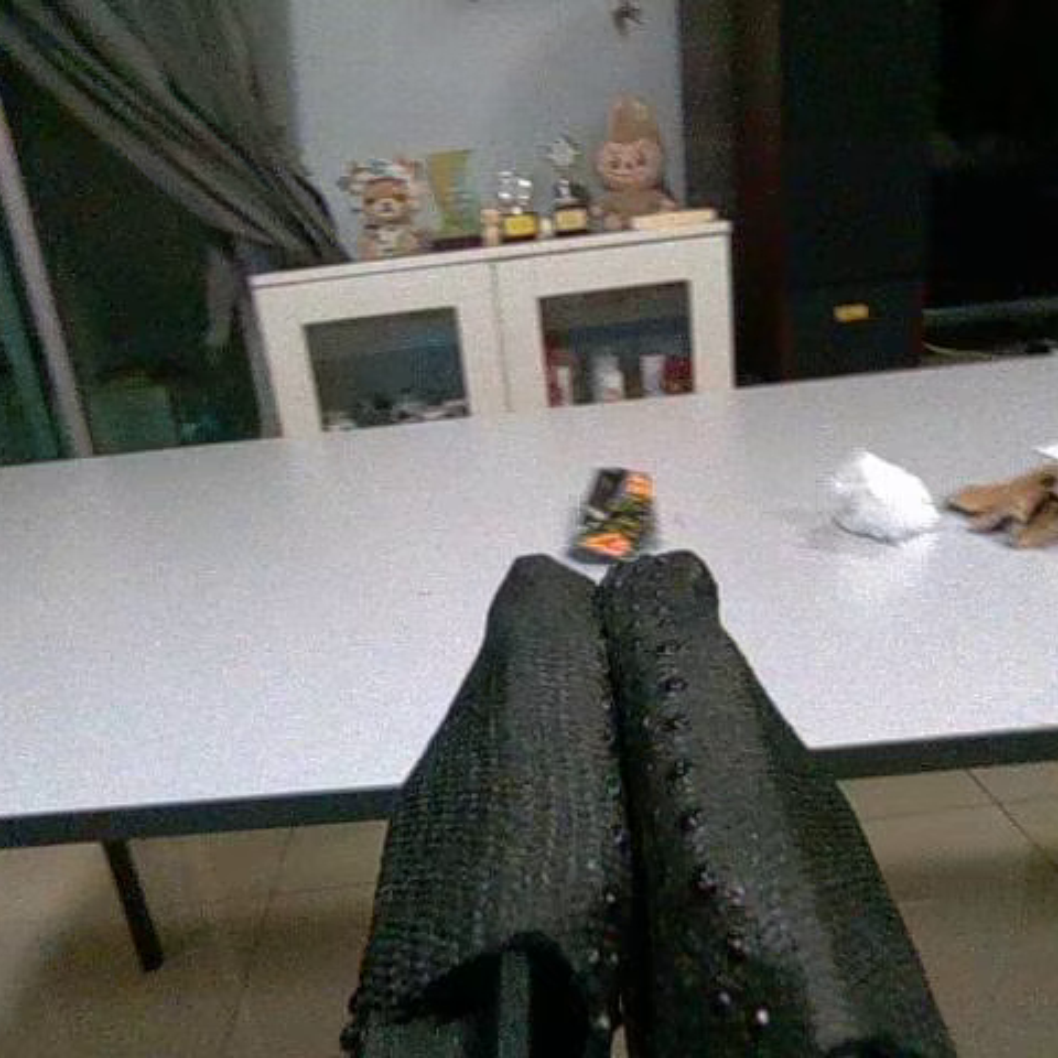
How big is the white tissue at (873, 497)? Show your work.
Actual size ≈ 6.9 cm
Edge pixels: (831, 478), (933, 526)
Apparent size = sqrt((933 - 831)^2 + (526 - 478)^2) = 113 px
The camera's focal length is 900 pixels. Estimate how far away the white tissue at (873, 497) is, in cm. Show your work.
Distance from the camera = focal length * actual size / apparent size = 900 * 6.9 / 113 = 55.0 cm
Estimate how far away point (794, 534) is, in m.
0.56
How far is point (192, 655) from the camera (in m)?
0.49
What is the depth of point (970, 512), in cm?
55.8
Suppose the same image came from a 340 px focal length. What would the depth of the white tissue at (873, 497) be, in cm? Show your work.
Distance from the camera = focal length * actual size / apparent size = 340 * 6.9 / 113 = 20.8 cm
